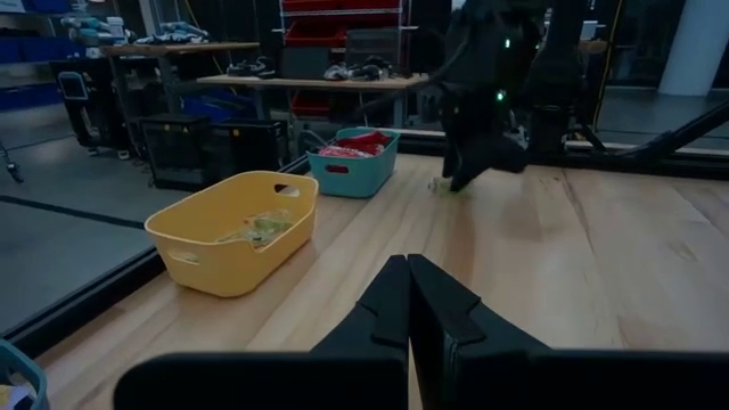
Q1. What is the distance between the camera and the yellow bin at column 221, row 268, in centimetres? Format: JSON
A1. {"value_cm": 28.9}

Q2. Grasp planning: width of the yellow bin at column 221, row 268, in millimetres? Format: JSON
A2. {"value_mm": 154}

